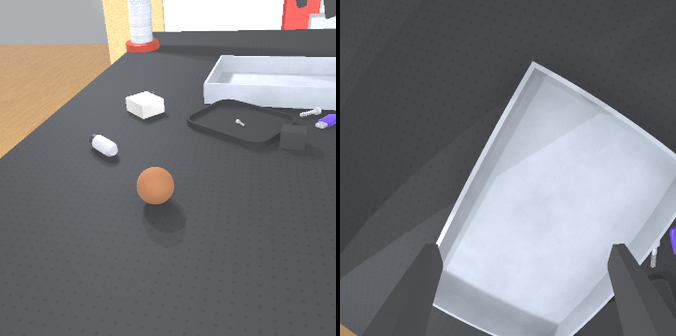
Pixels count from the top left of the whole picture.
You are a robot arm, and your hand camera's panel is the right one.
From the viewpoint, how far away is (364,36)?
0.222 m

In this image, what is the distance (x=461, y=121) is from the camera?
0.228m

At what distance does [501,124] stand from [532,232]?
114 millimetres

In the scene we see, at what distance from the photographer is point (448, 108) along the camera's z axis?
0.743 ft

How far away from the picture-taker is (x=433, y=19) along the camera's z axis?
210mm

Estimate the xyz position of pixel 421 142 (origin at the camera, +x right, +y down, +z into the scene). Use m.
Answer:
(-0.087, -0.026, 0.237)

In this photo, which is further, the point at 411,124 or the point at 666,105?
the point at 411,124

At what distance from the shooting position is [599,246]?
9.08 inches

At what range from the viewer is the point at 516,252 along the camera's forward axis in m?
0.244

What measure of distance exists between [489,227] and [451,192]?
0.170ft

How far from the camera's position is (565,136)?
0.703ft

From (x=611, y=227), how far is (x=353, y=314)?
43.7 cm

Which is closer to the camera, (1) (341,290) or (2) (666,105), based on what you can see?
(2) (666,105)

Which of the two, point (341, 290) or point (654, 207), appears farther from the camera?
point (341, 290)

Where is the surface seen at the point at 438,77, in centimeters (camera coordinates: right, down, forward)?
(-6.8, -8.8, 22.2)

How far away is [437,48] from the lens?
0.216 meters

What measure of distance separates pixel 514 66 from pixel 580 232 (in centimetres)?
17.2
